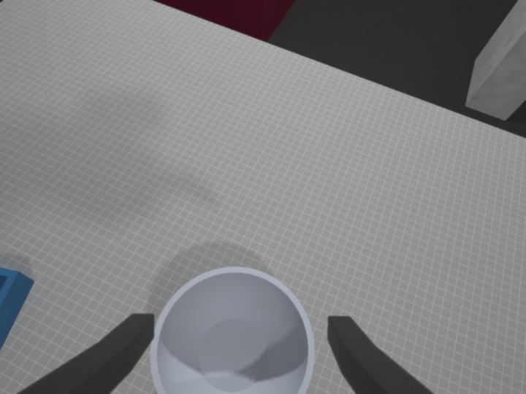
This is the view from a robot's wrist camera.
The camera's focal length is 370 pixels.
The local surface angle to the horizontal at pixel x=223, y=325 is 0°.
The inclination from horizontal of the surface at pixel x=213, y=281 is 82°.
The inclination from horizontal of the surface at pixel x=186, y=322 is 57°.
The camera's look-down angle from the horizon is 60°.
